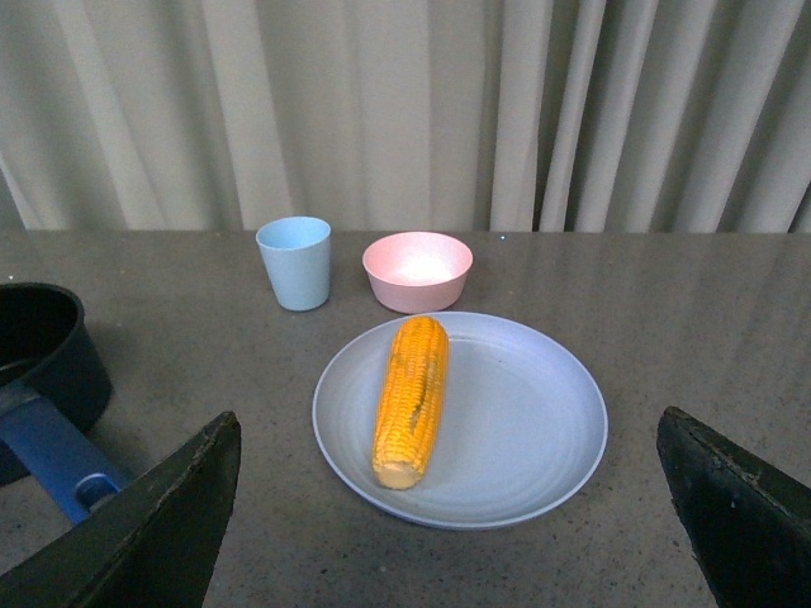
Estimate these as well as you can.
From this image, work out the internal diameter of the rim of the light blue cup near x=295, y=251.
2.9 inches.
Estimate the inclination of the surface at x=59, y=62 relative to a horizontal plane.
88°.
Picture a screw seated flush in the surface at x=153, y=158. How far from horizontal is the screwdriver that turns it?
7°.
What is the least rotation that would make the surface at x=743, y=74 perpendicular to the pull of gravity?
87°.
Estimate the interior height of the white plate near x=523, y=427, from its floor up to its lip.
0.9 inches.
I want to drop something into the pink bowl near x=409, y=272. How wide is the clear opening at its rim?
4.4 inches.
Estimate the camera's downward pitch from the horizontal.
33°.
